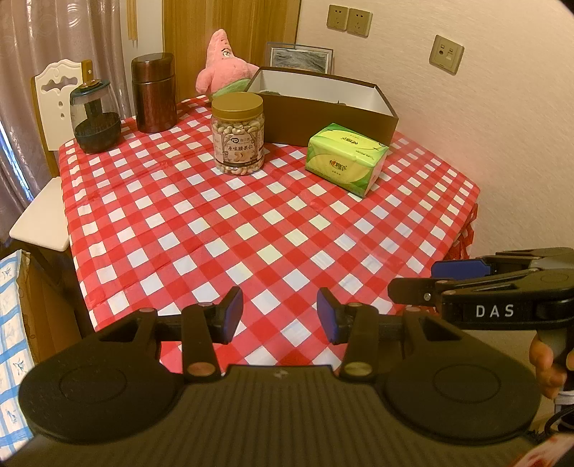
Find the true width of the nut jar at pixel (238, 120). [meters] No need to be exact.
Looks like 0.09 meters.
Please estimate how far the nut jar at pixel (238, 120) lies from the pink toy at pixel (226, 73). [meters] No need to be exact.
~0.32 meters
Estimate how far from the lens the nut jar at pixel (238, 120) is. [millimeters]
It's about 425 millimeters away.
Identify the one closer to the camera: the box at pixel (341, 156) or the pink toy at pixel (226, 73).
It's the box.
